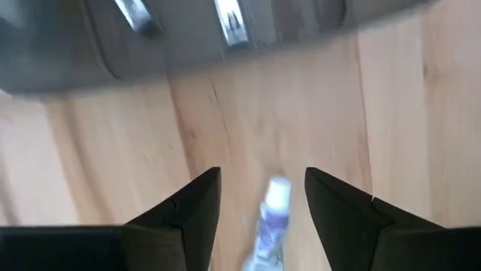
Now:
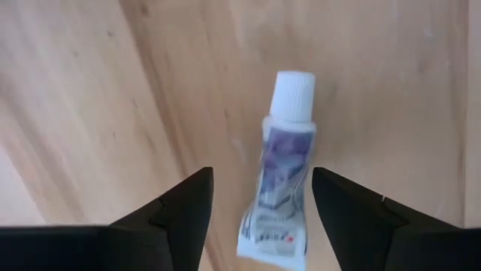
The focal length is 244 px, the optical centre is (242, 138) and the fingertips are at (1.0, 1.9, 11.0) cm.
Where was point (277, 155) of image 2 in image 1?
[269, 227]
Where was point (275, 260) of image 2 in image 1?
out of view
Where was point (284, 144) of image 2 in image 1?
[273, 222]
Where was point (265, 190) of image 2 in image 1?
[261, 248]
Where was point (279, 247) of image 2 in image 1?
out of view
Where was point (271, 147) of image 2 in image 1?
[266, 222]
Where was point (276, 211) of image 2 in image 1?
[267, 261]
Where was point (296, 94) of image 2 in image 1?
[281, 194]
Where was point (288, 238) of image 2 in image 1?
out of view
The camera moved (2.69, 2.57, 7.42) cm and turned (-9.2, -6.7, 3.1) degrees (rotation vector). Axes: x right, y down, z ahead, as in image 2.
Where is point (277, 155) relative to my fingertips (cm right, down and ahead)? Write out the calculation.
In image 1: (269, 227)
Lens distortion: small
With the camera's turn undone = (269, 227) rotated by (9.2, 6.7, -3.1) degrees = (300, 184)
Disparity in y = 184 - 155 = 29 px
Pixels from centre = 184 - 138 = 46 px
Depth = (focal length × move down - pixels from centre × move ahead) / disparity = (244 × 2.57 - 46 × 7.42) / 29 = (627.08 - 341.32) / 29 = 285.76 / 29 = 9.9 cm
Right of the camera = (x - centre x) × depth / focal length = (277 - 242) × 9.9 / 244 = 1.4 cm
Down from the camera = (y - centre y) × depth / focal length = (155 - 138) × 9.9 / 244 = 0.7 cm
From the fingertips = (right, down, depth) - fingertips = (1.4, 0.7, 9.9) - (1.0, 1.9, 11.0) = (0.4, -1.2, -1.1) cm
Between the fingers? maybe
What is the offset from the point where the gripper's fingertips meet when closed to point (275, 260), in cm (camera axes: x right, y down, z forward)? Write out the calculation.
In image 1: out of view, so can't triangulate
Depth ≈ 12.3 cm
Right of the camera = (x - centre x) × depth / focal length = (275 - 242) × 12.3 / 244 = 1.7 cm
Down from the camera = (y - centre y) × depth / focal length = (260 - 138) × 12.3 / 244 = 6.2 cm
From the fingertips = (right, down, depth) - fingertips = (1.7, 6.2, 12.3) - (1.0, 1.9, 11.0) = (0.7, 4.3, 1.3) cm
Between the fingers? no
